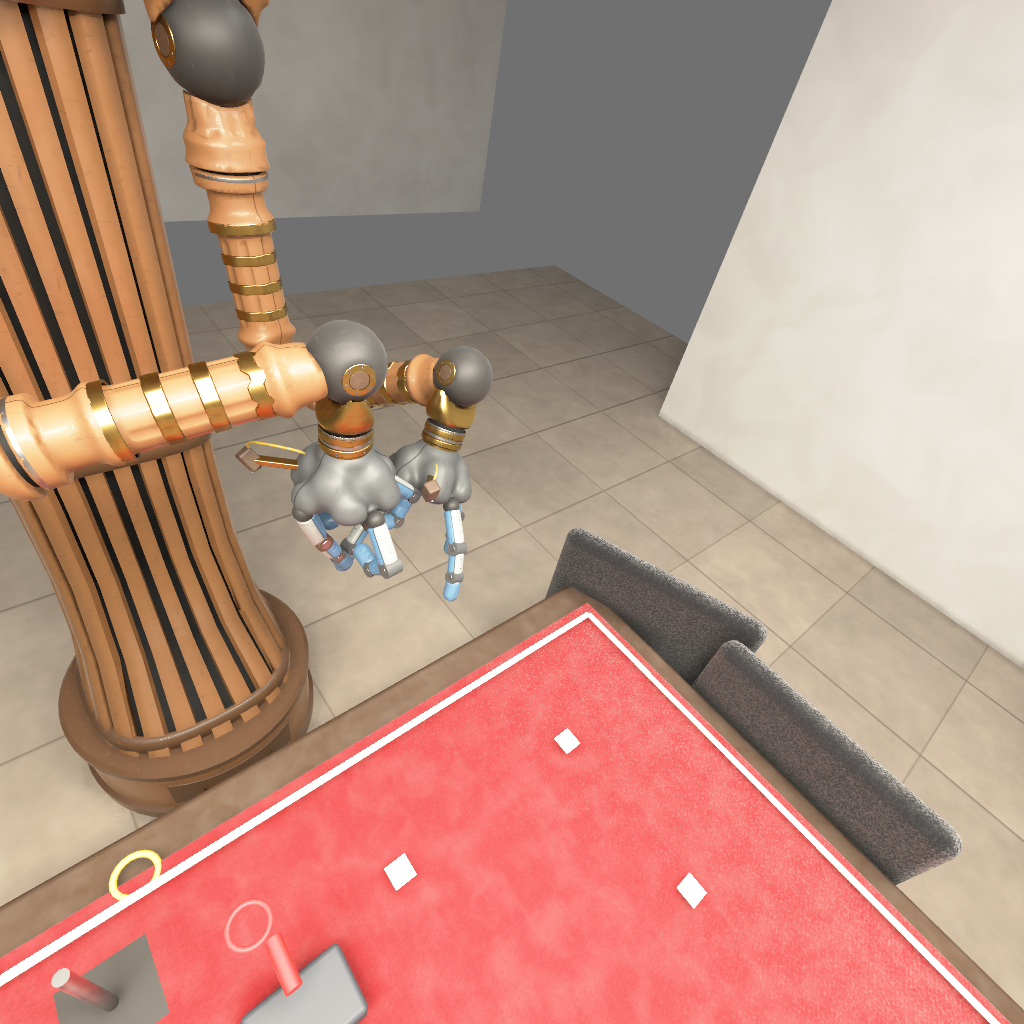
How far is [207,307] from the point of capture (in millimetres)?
3523

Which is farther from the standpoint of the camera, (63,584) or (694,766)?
(63,584)

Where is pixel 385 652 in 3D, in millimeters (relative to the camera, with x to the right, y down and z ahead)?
(-444, 493, 1983)

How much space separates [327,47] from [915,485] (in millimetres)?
5071

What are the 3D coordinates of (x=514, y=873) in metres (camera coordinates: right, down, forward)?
(0.004, 0.571, 0.892)

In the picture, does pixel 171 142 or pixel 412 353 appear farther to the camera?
pixel 171 142

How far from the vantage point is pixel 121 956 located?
29.13 inches

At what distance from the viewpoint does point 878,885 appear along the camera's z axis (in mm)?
987

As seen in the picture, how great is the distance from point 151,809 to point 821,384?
10.146 feet

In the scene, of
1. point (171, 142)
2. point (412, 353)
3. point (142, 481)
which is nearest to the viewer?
point (142, 481)

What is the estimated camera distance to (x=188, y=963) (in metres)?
0.747

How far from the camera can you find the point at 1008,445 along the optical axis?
7.485 feet

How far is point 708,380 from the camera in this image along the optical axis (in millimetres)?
3209

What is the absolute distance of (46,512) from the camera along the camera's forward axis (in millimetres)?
1062

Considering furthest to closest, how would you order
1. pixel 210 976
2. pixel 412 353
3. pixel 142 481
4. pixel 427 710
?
pixel 412 353 > pixel 142 481 > pixel 427 710 > pixel 210 976

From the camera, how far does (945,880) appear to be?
1755 millimetres

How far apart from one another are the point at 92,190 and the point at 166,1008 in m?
1.110

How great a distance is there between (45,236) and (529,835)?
1175mm

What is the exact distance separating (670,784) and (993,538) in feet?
7.479

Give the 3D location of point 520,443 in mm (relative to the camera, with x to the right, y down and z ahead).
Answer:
(46, -371, 3061)

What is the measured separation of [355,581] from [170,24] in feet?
5.736

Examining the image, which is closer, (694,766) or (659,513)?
(694,766)

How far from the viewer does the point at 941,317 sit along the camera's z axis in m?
2.312
